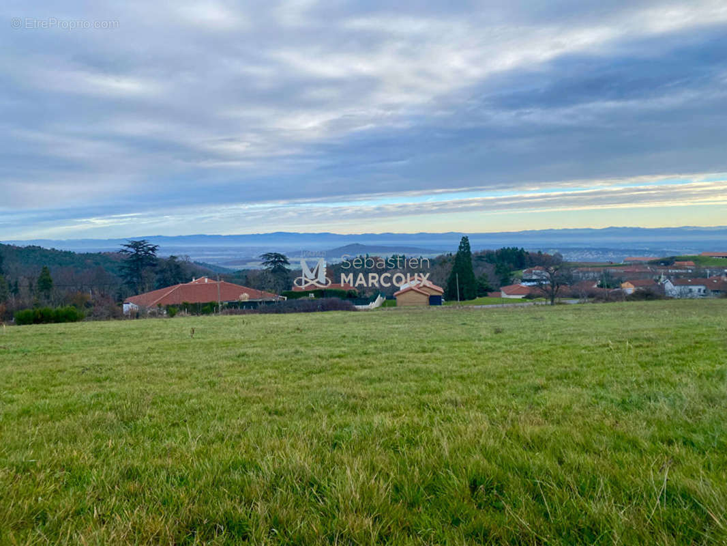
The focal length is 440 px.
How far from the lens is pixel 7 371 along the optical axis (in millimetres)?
7734

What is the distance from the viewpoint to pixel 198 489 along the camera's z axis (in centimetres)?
243

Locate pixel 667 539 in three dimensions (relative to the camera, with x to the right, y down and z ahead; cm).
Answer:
(125, 109, 180)

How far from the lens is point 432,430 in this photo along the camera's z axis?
334 cm

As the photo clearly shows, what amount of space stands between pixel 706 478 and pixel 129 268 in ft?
245

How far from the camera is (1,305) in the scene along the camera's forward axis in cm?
3556

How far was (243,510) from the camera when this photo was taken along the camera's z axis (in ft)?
7.11

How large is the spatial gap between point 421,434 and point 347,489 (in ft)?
3.58

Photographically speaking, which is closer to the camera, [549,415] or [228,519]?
[228,519]

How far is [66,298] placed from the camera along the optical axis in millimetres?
52125

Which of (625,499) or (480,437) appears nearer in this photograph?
(625,499)

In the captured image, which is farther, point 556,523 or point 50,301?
point 50,301

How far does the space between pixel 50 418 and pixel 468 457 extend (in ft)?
13.4

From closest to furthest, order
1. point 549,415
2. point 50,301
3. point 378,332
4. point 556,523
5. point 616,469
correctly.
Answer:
point 556,523 → point 616,469 → point 549,415 → point 378,332 → point 50,301

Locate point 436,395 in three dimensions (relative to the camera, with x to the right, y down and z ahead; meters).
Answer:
(0.80, 1.35, 4.83)

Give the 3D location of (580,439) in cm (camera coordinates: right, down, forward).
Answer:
(148, 114, 300)

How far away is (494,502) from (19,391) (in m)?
6.44

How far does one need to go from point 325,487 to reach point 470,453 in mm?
986

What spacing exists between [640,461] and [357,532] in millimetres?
1810

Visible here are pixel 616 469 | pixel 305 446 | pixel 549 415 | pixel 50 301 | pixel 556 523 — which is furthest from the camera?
pixel 50 301

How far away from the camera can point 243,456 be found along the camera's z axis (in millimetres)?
2924

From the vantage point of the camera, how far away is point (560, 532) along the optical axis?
6.39 feet

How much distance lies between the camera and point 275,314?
3189 centimetres
